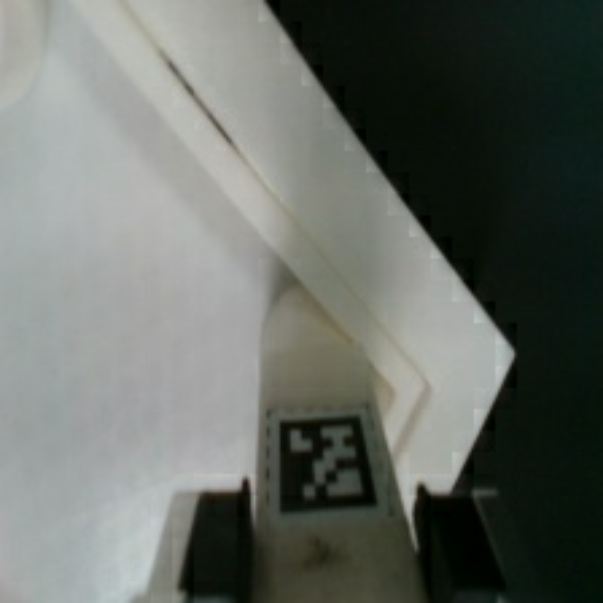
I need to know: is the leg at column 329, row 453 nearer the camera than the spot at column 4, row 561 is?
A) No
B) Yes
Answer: B)
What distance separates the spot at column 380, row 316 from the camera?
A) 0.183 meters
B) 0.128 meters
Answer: B)
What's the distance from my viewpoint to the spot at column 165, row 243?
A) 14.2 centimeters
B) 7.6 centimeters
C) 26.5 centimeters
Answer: A)
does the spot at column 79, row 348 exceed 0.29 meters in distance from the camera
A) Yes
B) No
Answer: B)
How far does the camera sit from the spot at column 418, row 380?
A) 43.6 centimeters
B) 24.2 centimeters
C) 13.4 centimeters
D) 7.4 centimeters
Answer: C)
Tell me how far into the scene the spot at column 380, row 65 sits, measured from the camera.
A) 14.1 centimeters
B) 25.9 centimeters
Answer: A)
